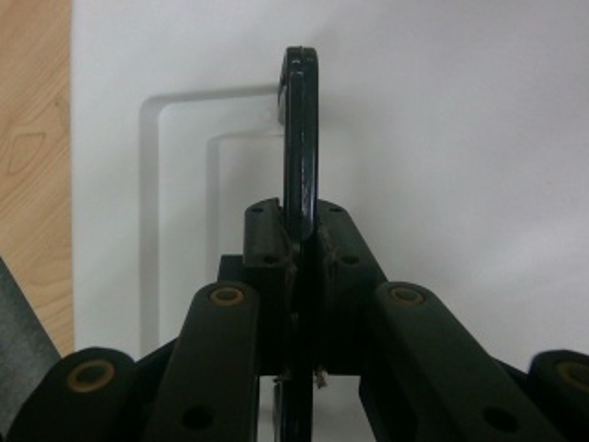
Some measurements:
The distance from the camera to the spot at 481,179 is 11.8 cm.
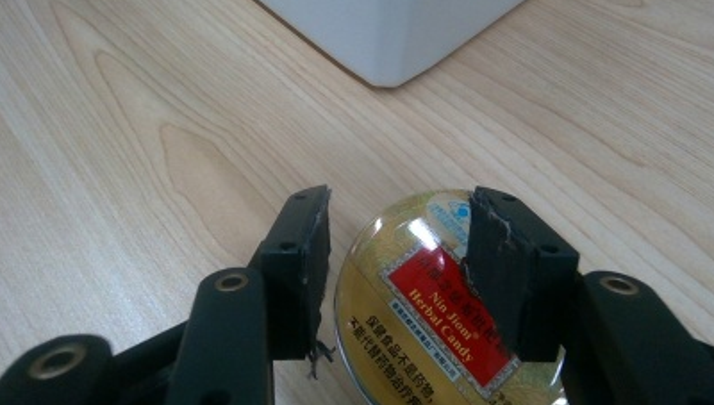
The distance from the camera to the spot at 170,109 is 16.6 cm.
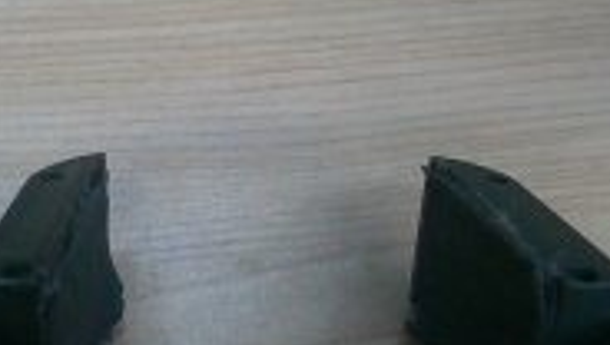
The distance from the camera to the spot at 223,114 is 13.2 cm.
